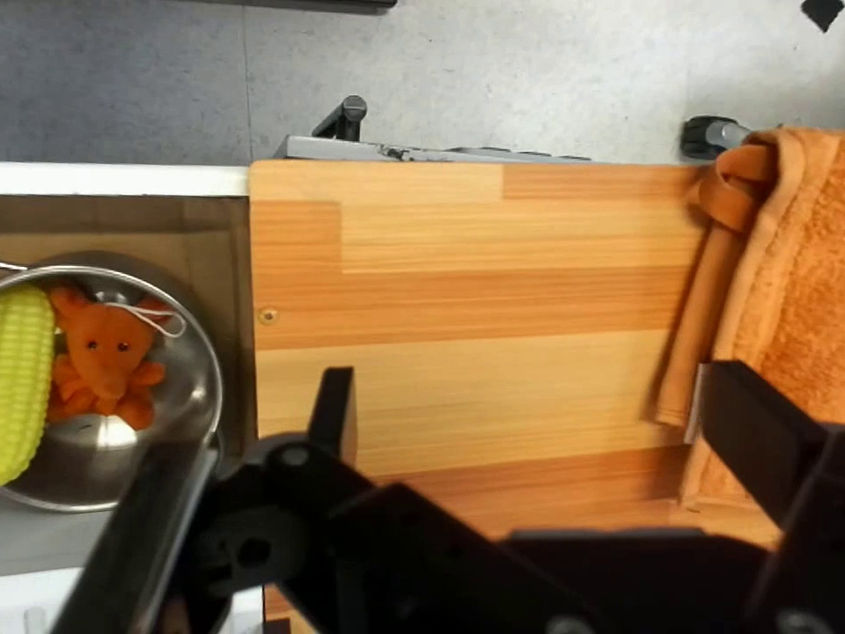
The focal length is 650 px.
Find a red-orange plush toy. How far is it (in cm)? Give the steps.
Pixel: (105, 377)
Opposite edges: (101, 414), (111, 304)
Apparent span = sqrt((111 - 101)^2 + (414 - 304)^2) = 110 px
True span: about 5.2 cm
Distance = focal length * true span / apparent span = 650 * 5.2 / 110 = 30.7 cm
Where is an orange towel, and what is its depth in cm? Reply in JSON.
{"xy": [840, 298], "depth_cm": 30.5}
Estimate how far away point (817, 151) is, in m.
0.29
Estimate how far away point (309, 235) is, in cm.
26.2
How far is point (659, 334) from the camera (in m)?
0.30
